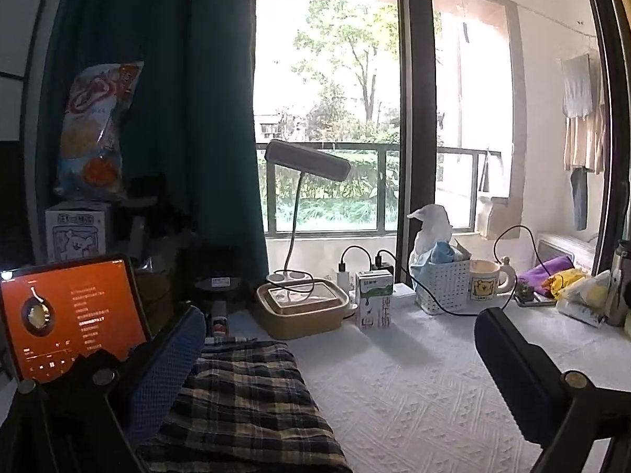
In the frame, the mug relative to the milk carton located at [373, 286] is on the right.
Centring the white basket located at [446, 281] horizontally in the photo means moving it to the left.
